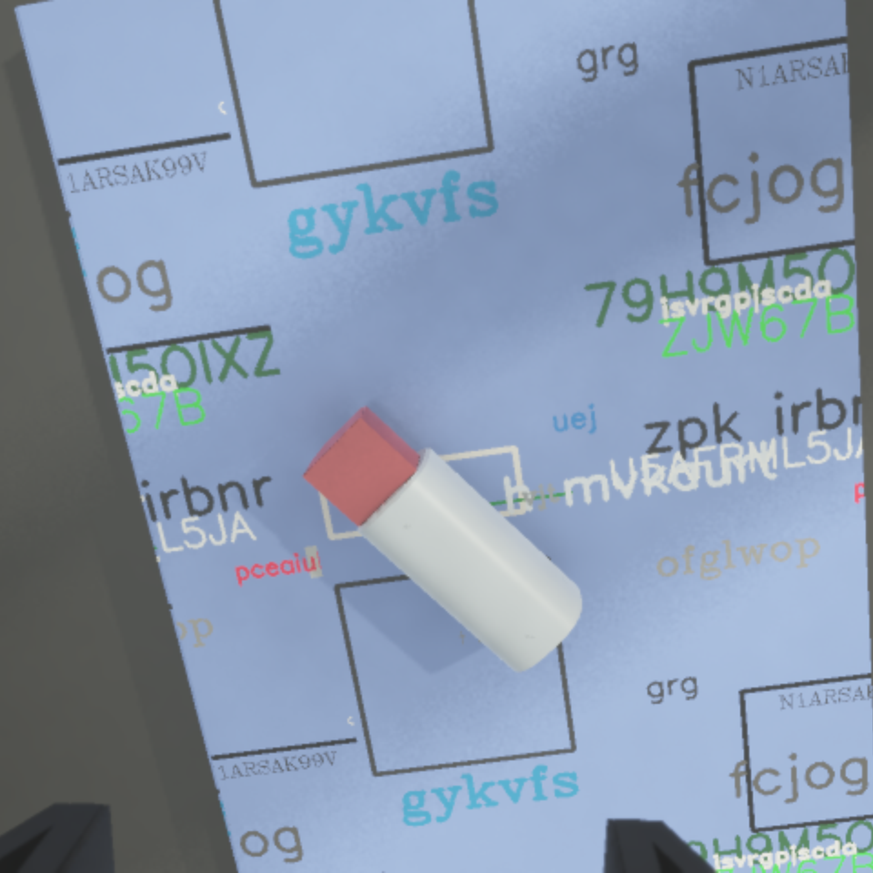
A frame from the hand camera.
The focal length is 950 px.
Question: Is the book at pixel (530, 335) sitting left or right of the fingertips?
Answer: right

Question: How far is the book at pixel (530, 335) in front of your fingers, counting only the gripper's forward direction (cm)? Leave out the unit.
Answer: 10.2

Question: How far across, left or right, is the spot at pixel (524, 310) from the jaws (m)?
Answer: right: 0.018

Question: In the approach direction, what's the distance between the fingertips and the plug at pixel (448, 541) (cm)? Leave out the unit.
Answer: 8.4

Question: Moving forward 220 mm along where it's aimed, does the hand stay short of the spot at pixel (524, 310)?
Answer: no

